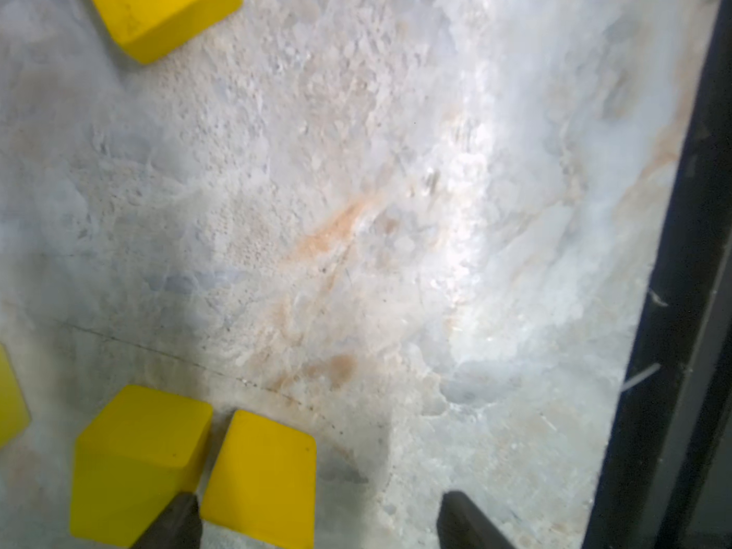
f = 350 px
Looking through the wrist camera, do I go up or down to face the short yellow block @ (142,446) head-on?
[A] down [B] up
[B]
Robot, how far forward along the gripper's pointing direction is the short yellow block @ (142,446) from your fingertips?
0.6cm
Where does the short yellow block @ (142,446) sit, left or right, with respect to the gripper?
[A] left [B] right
[A]
